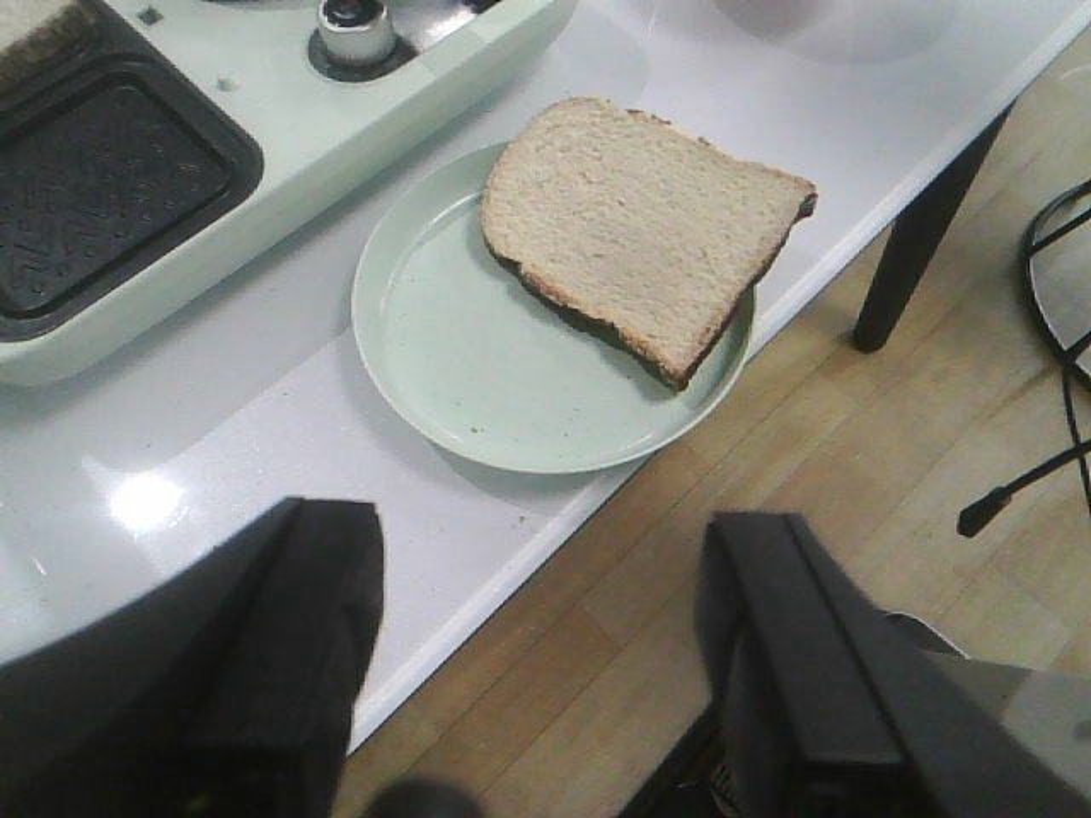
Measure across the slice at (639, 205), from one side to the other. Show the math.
Physical span ≈ 10.5 cm
Edges: (569, 309), (688, 136)
Span in the image = √((688 - 569)² + (309 - 136)²) = 210 px
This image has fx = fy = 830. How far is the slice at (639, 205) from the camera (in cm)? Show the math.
Depth = focal length × physical span / span in the image = 830 × 10.5 / 210 = 41.5 cm
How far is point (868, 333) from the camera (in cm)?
122.6
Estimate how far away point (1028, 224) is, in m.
1.36
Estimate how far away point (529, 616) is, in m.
1.09
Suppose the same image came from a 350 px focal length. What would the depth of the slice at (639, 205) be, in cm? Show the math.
Depth = focal length × physical span / span in the image = 350 × 10.5 / 210 = 17.5 cm
